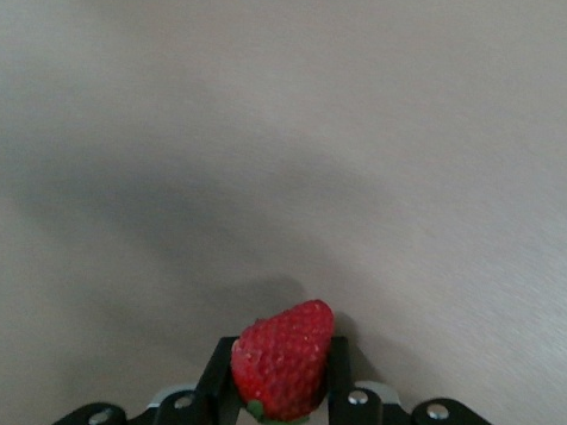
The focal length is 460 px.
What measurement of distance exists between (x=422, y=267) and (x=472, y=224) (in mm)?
22

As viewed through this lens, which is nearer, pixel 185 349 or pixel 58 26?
pixel 185 349

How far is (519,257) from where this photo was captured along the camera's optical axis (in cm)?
14.5

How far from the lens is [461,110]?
153mm

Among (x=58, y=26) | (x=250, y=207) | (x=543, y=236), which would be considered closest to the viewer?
(x=543, y=236)

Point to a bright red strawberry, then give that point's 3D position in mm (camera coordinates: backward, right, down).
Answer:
[282,361], at (-134, 0, 43)

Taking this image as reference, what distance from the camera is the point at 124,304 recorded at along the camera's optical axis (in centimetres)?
17.6

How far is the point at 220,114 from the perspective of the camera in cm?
17.3

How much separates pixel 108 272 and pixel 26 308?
0.04 m

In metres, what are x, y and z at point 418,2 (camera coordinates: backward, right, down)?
(-0.159, 0.048, -0.075)

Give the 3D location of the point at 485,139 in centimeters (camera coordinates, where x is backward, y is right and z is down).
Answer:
(-15.0, 6.8, -2.4)

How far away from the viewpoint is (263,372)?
133mm

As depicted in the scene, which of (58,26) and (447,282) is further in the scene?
(58,26)

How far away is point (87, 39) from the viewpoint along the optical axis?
190mm

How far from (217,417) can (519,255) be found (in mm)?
104

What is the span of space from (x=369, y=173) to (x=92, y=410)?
0.350ft

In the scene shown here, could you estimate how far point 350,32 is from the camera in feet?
0.54

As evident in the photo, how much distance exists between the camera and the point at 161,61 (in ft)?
0.59
